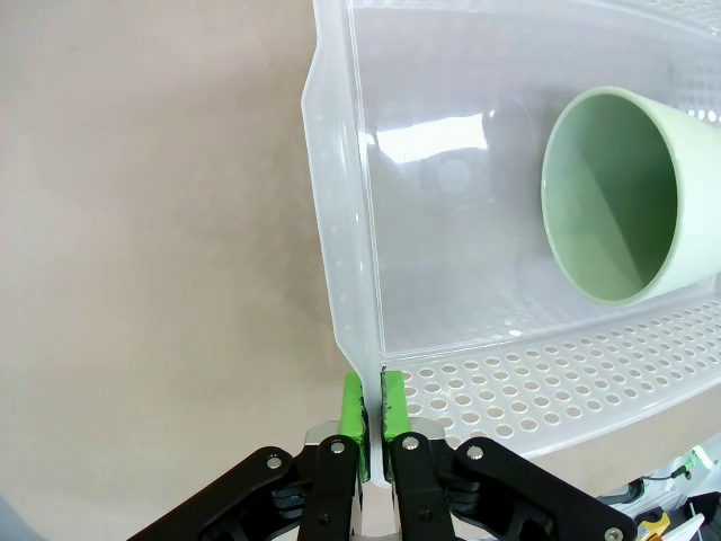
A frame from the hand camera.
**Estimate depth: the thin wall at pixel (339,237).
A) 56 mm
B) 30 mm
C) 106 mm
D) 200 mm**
C

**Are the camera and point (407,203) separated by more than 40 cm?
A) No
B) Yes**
A

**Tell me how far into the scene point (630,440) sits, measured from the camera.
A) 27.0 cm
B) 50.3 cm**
A

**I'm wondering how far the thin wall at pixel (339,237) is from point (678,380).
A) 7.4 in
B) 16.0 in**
A

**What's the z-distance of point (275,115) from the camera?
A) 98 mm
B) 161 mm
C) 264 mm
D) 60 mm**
B

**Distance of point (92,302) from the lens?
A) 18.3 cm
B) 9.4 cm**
A

